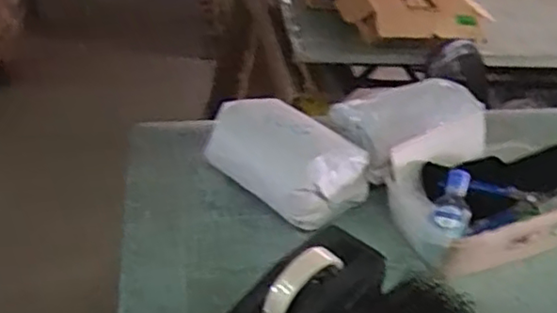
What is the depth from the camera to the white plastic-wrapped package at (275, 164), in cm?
83.9
